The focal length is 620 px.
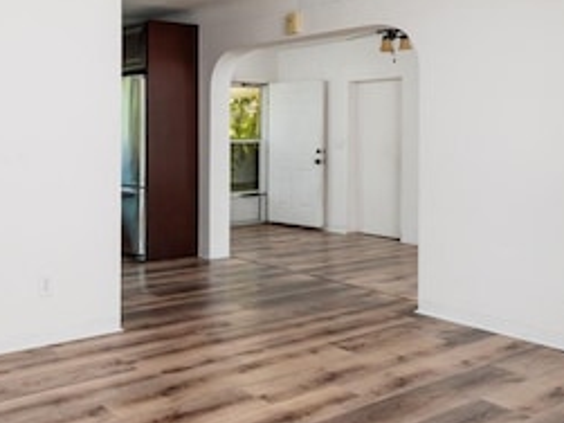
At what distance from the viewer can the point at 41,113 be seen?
3.62m

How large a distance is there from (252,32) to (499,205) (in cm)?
269

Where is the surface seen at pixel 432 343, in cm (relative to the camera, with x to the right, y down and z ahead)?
(88, 81, 440)

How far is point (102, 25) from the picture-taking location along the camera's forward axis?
12.7 feet

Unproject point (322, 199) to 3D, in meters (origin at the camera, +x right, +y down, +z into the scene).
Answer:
(0.47, -0.20, 8.98)

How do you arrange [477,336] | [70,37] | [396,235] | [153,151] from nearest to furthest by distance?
1. [70,37]
2. [477,336]
3. [153,151]
4. [396,235]

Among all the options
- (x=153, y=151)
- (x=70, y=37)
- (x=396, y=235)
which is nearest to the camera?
(x=70, y=37)

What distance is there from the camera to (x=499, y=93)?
15.2 ft

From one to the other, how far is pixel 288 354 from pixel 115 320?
1148mm

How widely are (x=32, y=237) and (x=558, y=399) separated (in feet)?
9.66

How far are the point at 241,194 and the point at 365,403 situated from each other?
6123mm

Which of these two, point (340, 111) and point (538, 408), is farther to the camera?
point (340, 111)

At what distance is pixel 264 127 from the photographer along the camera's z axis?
9.45 m

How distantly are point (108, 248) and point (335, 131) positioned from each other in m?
5.35

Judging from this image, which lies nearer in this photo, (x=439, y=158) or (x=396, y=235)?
(x=439, y=158)

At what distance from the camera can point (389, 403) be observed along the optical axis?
3.37 meters

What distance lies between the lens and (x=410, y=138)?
27.7 ft

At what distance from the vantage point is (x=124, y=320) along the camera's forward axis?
173 inches

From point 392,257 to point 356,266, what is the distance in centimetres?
74

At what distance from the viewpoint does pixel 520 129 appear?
4559mm

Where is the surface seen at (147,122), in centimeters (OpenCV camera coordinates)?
(-138, -91, 619)

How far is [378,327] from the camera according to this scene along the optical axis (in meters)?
4.65
